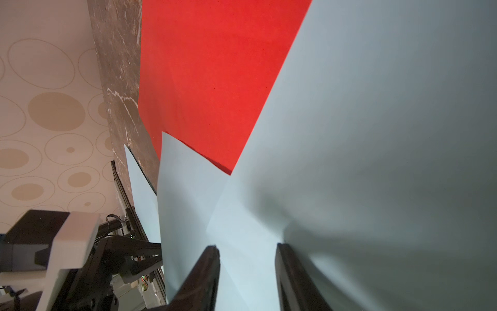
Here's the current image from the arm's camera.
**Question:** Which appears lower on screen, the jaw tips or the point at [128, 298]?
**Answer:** the point at [128, 298]

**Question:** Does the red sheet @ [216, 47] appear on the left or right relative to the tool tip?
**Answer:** left

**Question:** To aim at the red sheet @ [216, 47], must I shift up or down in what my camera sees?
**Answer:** up

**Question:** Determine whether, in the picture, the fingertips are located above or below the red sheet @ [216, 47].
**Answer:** below

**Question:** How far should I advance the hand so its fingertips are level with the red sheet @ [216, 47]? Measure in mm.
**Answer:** 57mm

